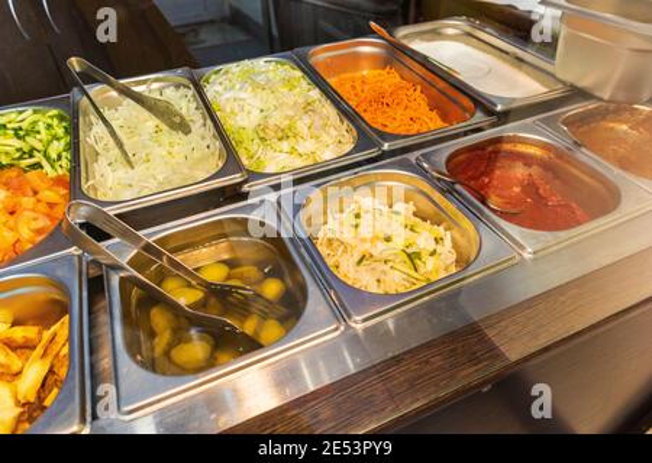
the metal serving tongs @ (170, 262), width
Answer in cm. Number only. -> 3.8
